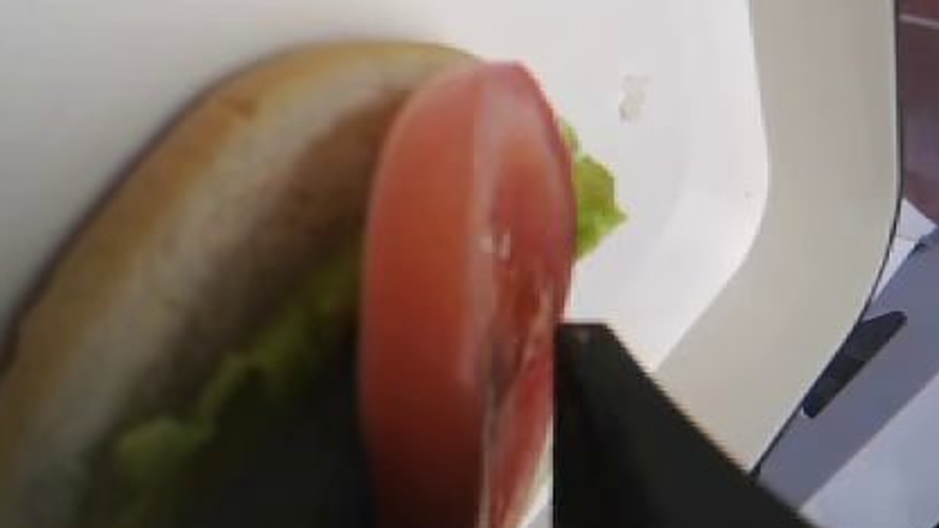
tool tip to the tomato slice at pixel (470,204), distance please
roughly 3.5 cm
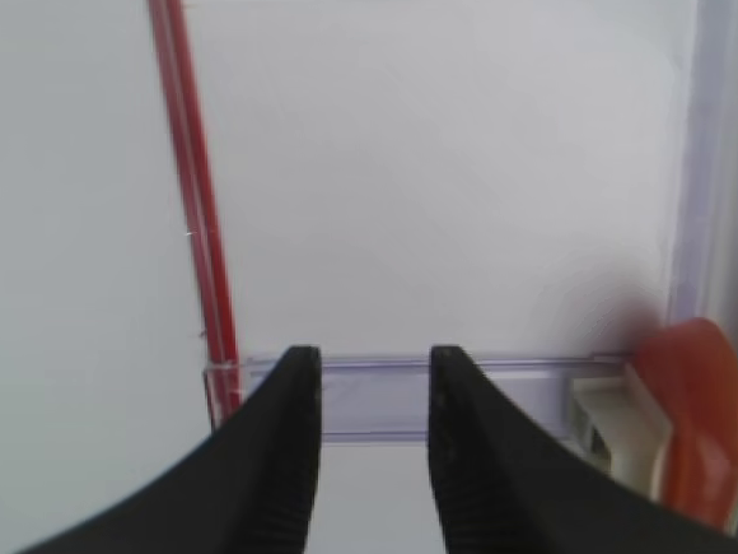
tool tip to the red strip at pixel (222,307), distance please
roughly 12.0 cm
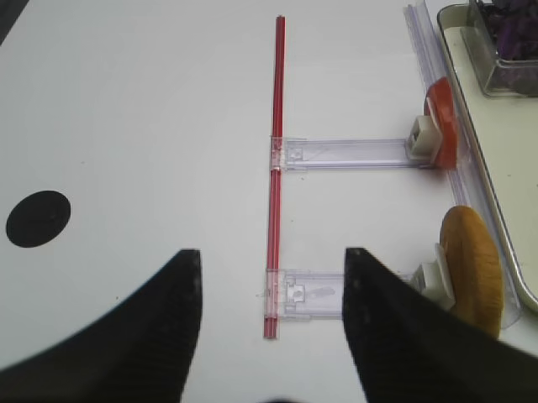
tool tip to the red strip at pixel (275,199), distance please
roughly 26.1 cm
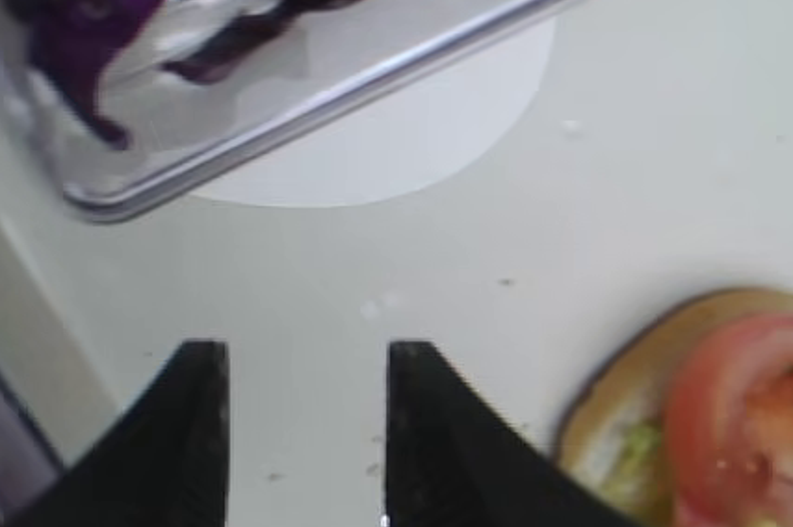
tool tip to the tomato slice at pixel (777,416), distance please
roughly 13.7 cm
